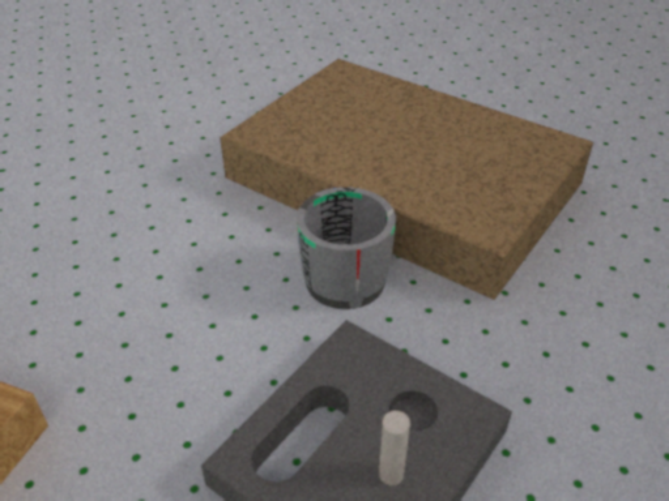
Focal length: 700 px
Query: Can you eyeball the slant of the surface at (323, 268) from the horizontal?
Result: About 88 deg.
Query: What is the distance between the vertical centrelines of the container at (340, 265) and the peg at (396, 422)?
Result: About 9 centimeters.
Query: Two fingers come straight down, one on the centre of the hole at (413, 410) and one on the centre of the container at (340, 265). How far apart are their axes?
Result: About 7 centimeters.
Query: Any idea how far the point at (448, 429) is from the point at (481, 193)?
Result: About 11 centimeters.
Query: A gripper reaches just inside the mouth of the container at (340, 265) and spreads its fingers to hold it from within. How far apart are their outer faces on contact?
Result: About 3 centimeters.
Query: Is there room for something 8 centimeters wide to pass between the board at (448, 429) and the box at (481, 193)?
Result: No.
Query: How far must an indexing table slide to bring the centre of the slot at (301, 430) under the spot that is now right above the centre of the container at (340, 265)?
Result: About 8 centimeters.
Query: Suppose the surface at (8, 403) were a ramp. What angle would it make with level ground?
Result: About 0 deg.
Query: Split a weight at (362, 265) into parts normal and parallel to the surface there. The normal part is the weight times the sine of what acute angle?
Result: About 2 deg.
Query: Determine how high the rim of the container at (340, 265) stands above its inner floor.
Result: About 3 centimeters.
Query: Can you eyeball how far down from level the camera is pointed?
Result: About 42 deg.
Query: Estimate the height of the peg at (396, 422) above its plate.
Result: About 3 centimeters.
